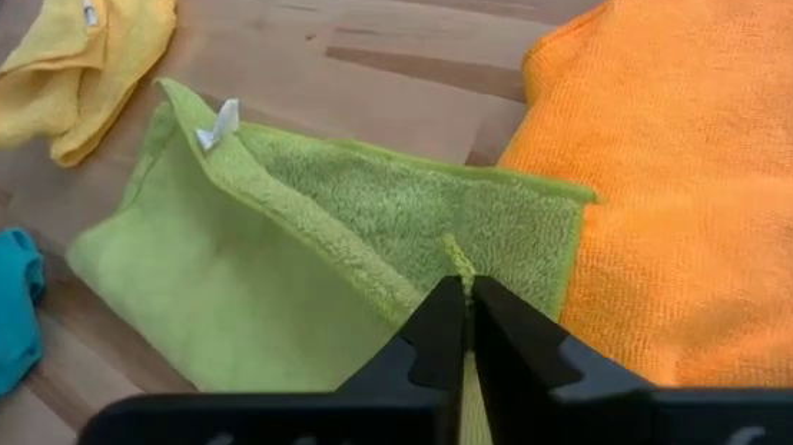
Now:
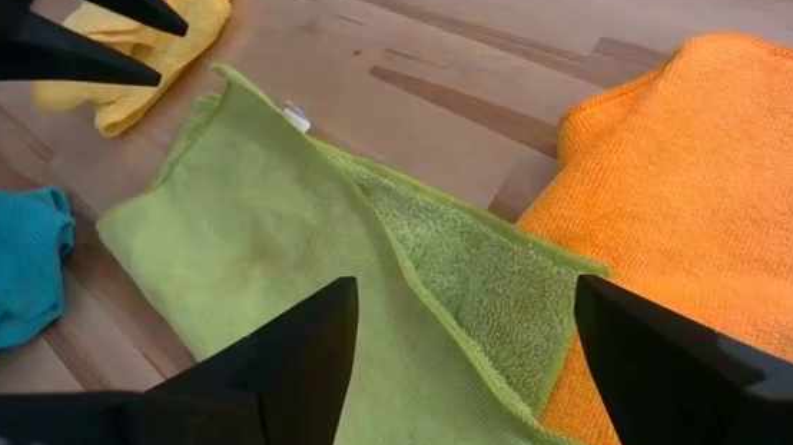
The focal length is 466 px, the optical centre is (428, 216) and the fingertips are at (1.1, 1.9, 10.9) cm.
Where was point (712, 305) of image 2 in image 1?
[706, 211]
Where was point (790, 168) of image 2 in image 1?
[759, 66]
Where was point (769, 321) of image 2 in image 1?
[765, 215]
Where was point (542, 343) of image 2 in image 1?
[539, 279]
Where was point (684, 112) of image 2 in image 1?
[645, 28]
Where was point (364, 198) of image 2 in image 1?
[336, 176]
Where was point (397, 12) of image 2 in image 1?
out of view
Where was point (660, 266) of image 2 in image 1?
[647, 184]
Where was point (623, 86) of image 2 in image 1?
[580, 17]
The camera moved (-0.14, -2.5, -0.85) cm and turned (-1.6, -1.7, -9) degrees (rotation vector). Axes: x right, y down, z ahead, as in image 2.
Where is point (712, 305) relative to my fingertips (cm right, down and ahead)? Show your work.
Same point in image 1: (706, 211)
Lens distortion: small
Corrected for the turn = (706, 211) rotated by (1.6, 1.7, 9) degrees = (723, 243)
Parallax in y = 243 - 305 = -62 px
Pixels from centre = 243 - 216 = 27 px
Depth = (focal length * move down - pixels from centre * move ahead) / parallax = (466 * (-2.5) - 27 * (-0.85)) / (-62) = (-1165 - (-22.95)) / (-62) = -1142.05 / (-62) = 18.4 cm
Right of the camera = (x - centre x) * depth / focal length = (712 - 428) * 18.4 / 466 = 11.2 cm
Down from the camera = (y - centre y) * depth / focal length = (305 - 216) * 18.4 / 466 = 3.5 cm
From the fingertips = (right, down, depth) - fingertips = (11.2, 3.5, 18.4) - (1.1, 1.9, 10.9) = (10.1, 1.6, 7.5) cm
Between the fingers? no
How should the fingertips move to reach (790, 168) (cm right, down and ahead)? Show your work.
Same point in image 1: (759, 66)
Lens distortion: small
Corrected for the turn = (759, 66) rotated by (1.6, 1.7, 9) degrees = (804, 105)
Parallax in y = 105 - 168 = -63 px
Pixels from centre = 105 - 216 = -111 px
Depth = (focal length * move down - pixels from centre * move ahead) / parallax = (466 * (-2.5) - (-111) * (-0.85)) / (-63) = (-1165 - 94.35) / (-63) = -1259.35 / (-63) = 20.0 cm
Right of the camera: about 15.8 cm
Down from the camera: about -2.1 cm
From the fingertips = (right, down, depth) - fingertips = (15.8, -2.1, 20.0) - (1.1, 1.9, 10.9) = (14.7, -4.0, 9.1) cm
Between the fingers? no
